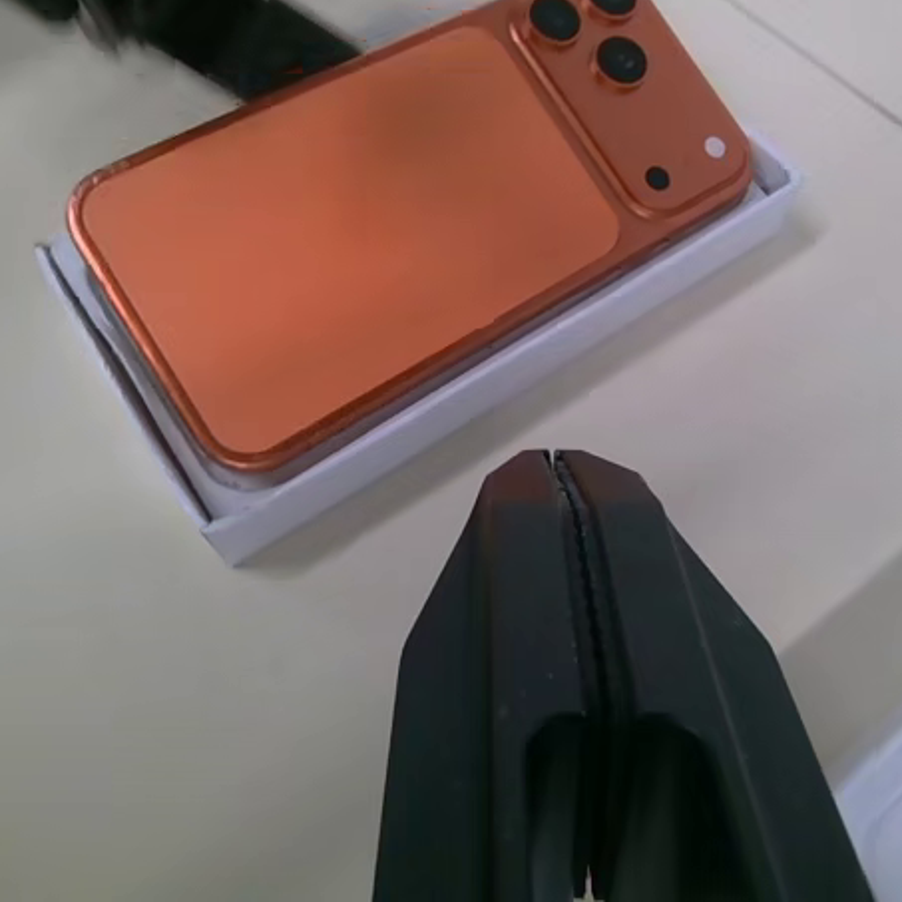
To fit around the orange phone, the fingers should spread 0.078m.
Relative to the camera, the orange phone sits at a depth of 0.187m.
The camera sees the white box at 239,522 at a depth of 0.164m.
